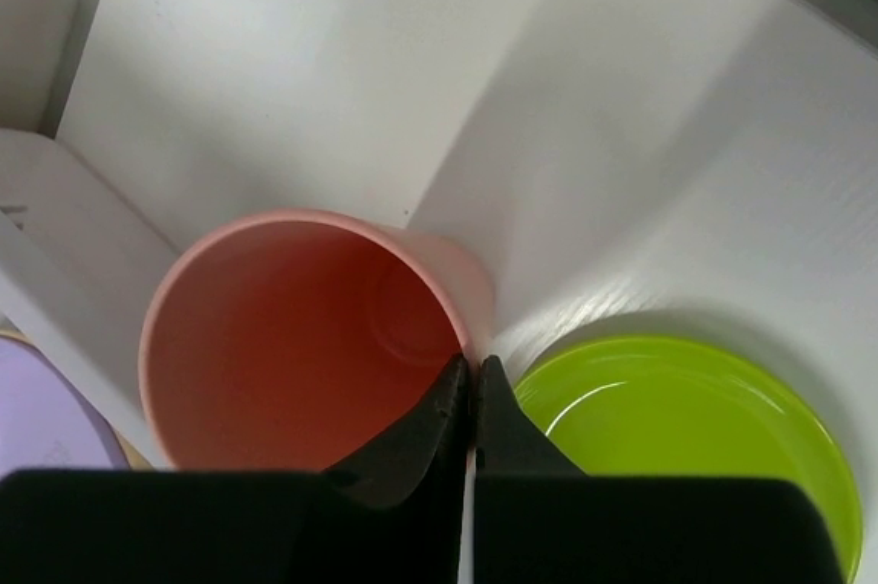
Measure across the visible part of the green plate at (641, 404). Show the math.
Real span ≈ 12.6 cm
Edge pixels: (543, 364), (857, 498)
Span in the image = √((857 − 543)² + (498 − 364)²) = 341 px
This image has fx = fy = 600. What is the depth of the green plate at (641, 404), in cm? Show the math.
Depth = focal length × real span ÷ span in the image = 600 × 12.6 ÷ 341 = 22.2 cm
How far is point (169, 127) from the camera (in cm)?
31.3
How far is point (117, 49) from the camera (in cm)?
31.6
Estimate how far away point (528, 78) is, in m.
0.243
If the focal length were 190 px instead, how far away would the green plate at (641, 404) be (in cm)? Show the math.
Depth = focal length × real span ÷ span in the image = 190 × 12.6 ÷ 341 = 7.0 cm
